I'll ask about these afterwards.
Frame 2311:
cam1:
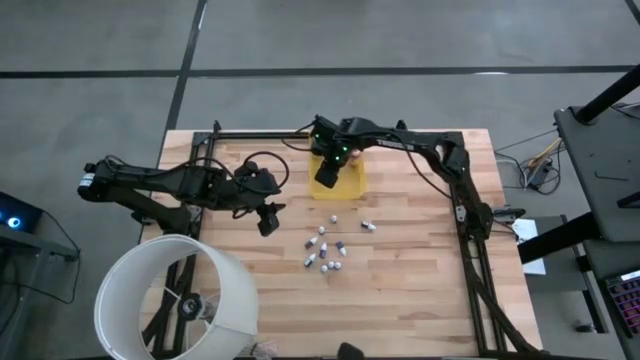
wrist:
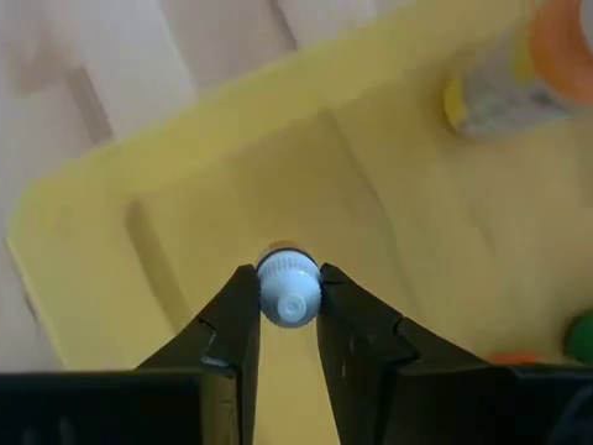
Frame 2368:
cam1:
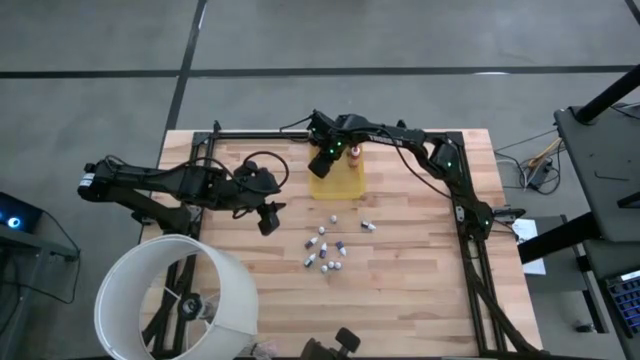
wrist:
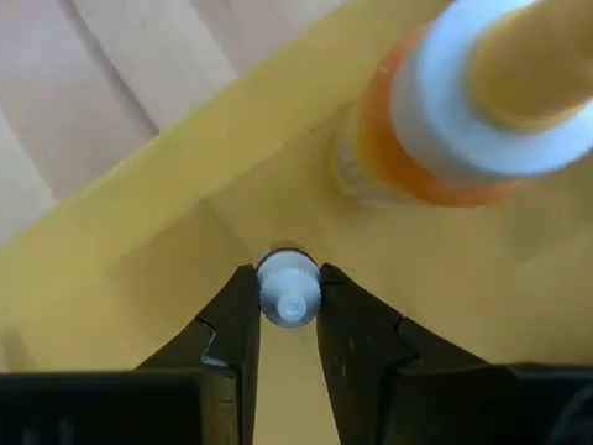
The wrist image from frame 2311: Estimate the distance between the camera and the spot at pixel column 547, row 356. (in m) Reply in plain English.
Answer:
Somewhere near 0.189 metres.
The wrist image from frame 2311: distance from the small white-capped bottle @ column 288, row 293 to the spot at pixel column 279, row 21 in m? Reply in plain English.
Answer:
That's roughly 0.138 metres.
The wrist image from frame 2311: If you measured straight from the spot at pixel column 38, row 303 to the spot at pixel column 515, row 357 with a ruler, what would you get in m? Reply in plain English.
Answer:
Around 0.226 metres.
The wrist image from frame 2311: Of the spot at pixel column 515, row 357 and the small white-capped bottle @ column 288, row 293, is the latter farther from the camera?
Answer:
nope
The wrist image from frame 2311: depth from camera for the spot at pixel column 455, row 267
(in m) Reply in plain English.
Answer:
Approximately 0.188 metres.
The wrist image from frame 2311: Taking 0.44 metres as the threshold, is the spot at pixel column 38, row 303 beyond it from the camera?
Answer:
nope
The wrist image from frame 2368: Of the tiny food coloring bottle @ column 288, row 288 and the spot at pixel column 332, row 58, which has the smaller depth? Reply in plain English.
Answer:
The closer one is the tiny food coloring bottle @ column 288, row 288.
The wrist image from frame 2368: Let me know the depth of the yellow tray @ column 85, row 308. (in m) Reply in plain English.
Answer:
0.154 metres, roughly.
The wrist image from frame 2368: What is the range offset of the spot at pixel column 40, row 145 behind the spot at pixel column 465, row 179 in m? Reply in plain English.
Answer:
It's 0.085 metres deeper.
